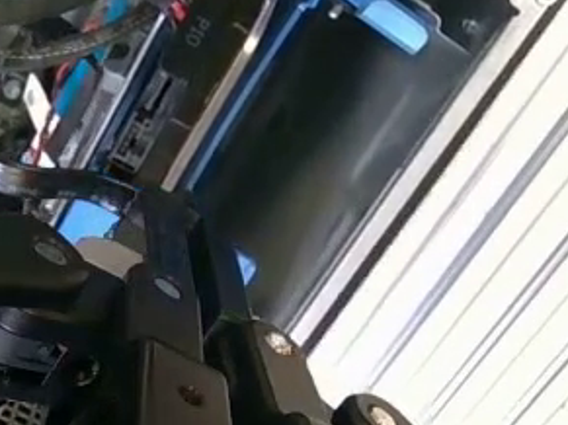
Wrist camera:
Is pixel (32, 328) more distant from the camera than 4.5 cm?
Yes
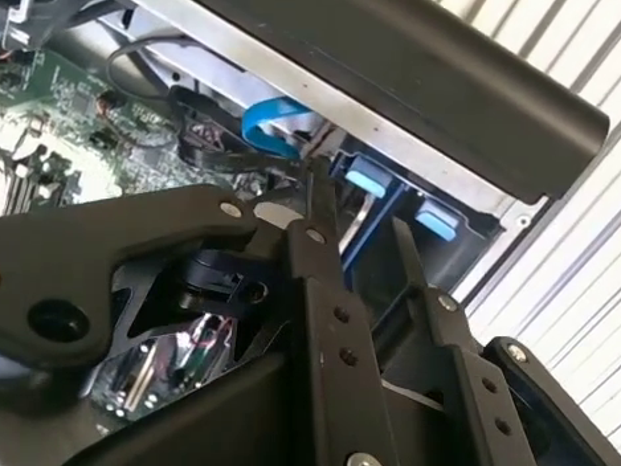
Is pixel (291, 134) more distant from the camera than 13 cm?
Yes
